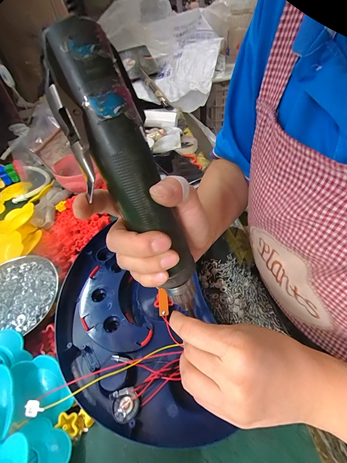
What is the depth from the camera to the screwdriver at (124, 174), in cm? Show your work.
Edges: (66, 17), (191, 316)
Physical span across the view ≈ 23.9 cm
Span in pixels = √((191 − 66)² + (316 − 17)²) = 324 px
Focal length ≈ 220 px
Distance = focal length × physical span ÷ span in pixels = 220 × 23.9 ÷ 324 = 16.2 cm
